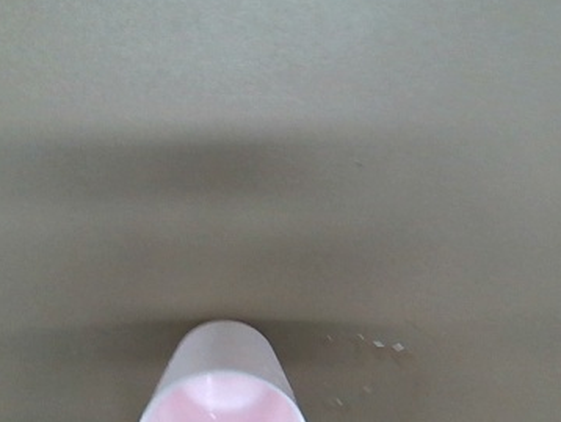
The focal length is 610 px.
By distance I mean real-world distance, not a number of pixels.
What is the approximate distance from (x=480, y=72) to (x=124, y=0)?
0.174 m

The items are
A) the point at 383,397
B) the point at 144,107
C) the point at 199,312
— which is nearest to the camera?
the point at 144,107

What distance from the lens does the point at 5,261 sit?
30.8 centimetres

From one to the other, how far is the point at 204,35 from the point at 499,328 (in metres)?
0.222

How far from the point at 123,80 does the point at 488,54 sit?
0.580ft

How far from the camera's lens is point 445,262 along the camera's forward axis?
1.084 feet

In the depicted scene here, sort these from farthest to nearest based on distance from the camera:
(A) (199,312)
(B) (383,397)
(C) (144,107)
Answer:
1. (B) (383,397)
2. (A) (199,312)
3. (C) (144,107)

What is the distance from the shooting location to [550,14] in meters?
0.308

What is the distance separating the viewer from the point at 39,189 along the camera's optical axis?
302 millimetres

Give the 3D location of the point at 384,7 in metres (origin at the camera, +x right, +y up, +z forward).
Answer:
(0.048, 0.095, 0.300)

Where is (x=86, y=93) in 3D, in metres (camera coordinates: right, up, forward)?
(-0.094, 0.056, 0.295)

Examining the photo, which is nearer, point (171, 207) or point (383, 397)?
point (171, 207)

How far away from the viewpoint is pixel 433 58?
0.308 metres

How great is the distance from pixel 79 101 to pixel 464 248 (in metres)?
0.212

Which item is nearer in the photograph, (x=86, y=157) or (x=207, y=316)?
(x=86, y=157)

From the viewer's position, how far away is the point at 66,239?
12.16 inches

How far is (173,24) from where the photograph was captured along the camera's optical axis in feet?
0.961

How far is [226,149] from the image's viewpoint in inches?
12.09

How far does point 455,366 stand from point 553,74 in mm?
161

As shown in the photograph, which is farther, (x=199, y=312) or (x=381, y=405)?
(x=381, y=405)

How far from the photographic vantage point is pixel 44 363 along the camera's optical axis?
0.322m

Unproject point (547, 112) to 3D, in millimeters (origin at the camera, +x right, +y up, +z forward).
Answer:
(133, 48, 318)

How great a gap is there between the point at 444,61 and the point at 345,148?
2.43 inches
